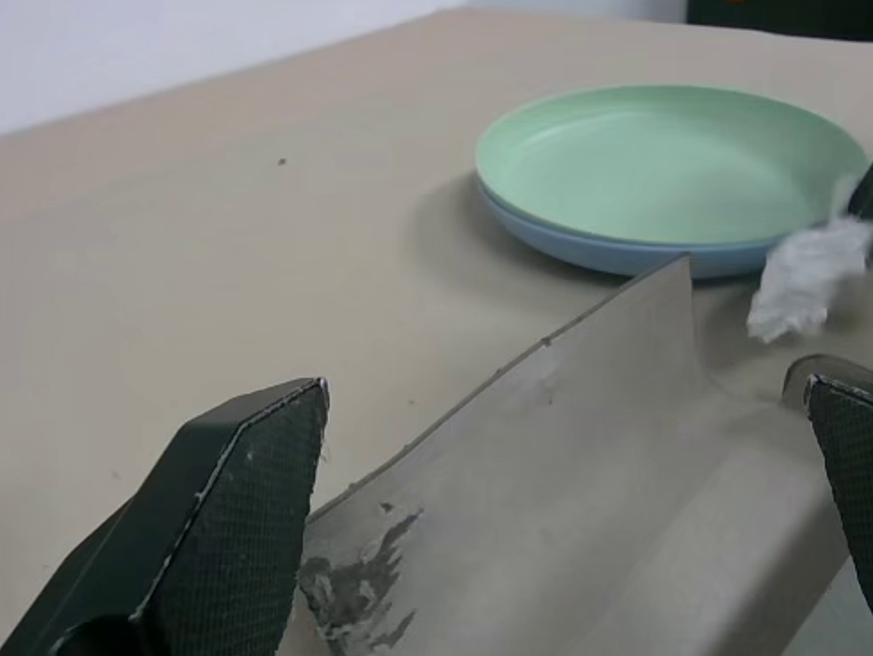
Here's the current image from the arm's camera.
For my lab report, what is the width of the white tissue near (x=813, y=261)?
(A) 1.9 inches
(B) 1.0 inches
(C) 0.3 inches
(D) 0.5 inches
B
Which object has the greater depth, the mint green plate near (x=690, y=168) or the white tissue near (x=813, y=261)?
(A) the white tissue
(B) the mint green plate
B
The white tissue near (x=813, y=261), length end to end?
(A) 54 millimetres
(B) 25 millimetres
A
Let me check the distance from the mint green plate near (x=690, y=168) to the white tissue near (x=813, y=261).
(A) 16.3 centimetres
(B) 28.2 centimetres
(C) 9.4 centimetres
A
